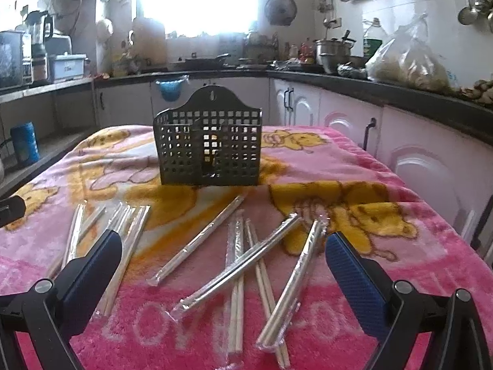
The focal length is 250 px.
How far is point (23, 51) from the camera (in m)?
0.809
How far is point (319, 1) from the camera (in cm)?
174.5
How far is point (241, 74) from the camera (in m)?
1.637
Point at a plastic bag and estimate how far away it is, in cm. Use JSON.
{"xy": [406, 60], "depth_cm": 49.5}
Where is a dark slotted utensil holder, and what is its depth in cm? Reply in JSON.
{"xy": [209, 138], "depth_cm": 41.1}
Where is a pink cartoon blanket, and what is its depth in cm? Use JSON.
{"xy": [152, 368], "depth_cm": 13.7}
